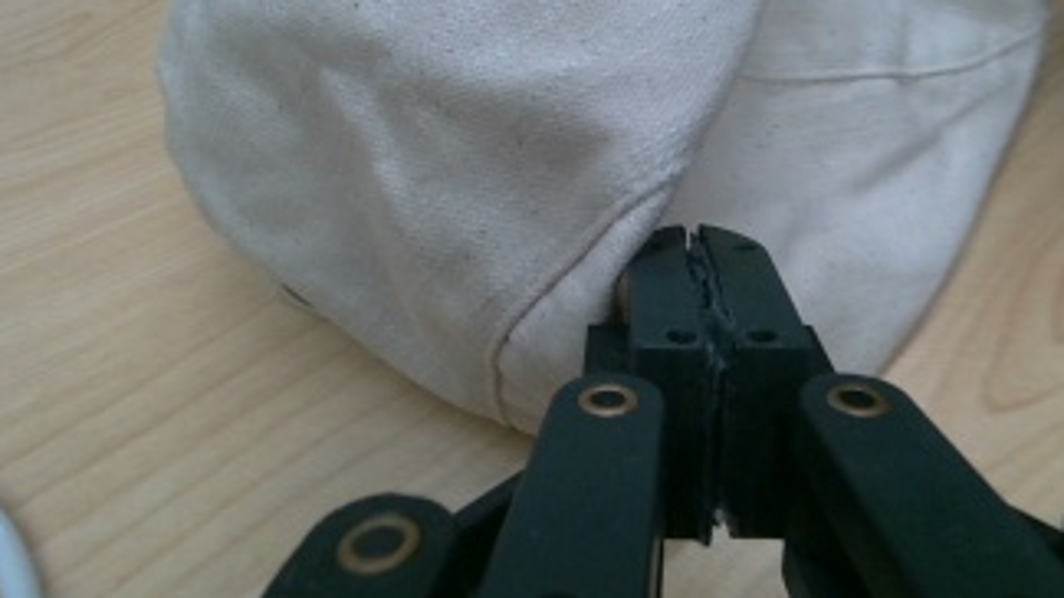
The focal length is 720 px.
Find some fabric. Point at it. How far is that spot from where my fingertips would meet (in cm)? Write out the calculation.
Where the fingertips would meet: pixel (678, 294), depth ≈ 11.4 cm
Fabric: pixel (517, 57), depth ≈ 9.2 cm
Ahead = object depth - fingertip depth = 9.2 - 11.4 = -2.2 cm
Right of the fingertips ≈ -2.3 cm
Down from the fingertips ≈ -3.2 cm
Total distance = √(ahead² + right² + down²) = √((-2.2)² + (-2.3)² + (-3.2)²) = 4.5 cm
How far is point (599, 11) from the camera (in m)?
0.092
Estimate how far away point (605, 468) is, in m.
0.062
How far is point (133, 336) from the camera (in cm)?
17.1
